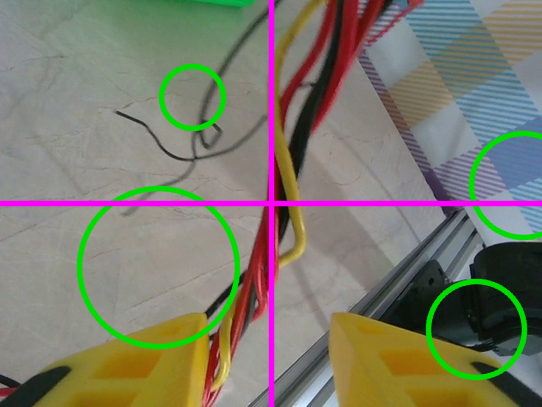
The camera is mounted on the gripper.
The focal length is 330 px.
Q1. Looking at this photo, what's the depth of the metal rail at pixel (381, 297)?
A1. 35.5 cm

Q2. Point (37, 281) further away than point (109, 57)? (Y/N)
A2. N

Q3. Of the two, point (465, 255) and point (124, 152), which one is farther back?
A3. Point (465, 255)

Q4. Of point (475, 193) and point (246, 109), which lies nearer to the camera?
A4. Point (246, 109)

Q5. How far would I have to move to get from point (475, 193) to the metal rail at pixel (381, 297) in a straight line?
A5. 36.1 cm

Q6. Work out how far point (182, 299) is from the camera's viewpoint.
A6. 22.5 cm

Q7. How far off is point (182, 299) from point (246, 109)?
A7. 20.2 cm

